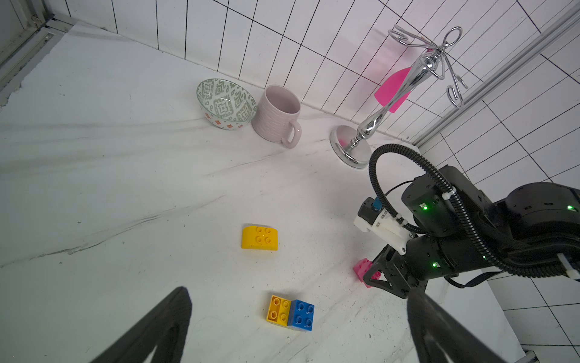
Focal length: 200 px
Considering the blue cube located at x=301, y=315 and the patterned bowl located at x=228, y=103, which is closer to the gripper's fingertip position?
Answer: blue cube
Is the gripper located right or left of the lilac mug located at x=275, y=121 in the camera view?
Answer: right
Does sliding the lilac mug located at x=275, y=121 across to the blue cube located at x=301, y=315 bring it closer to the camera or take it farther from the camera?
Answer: closer
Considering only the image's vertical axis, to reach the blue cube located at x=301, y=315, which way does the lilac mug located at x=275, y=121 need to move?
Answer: down
